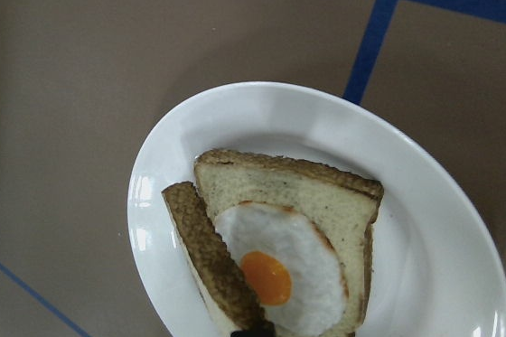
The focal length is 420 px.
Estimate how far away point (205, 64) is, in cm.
26.8
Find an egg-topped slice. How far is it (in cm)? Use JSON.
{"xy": [286, 259], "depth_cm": 23.9}
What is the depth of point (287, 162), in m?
0.23
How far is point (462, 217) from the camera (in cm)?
18.0
